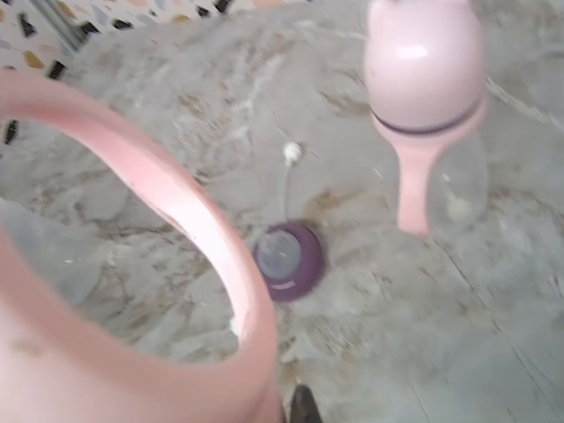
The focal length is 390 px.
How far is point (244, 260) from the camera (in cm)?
11.2
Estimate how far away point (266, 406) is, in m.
0.077
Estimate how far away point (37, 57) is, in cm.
79.5
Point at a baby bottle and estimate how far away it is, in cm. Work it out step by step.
Location: (423, 61)
Endpoints: (372, 114), (487, 103)
Apparent span = sqrt((487 - 372)^2 + (114 - 103)^2) = 116 px
Actual span: about 6.5 cm
Distance = focal length * actual span / apparent span = 390 * 6.5 / 116 = 21.9 cm
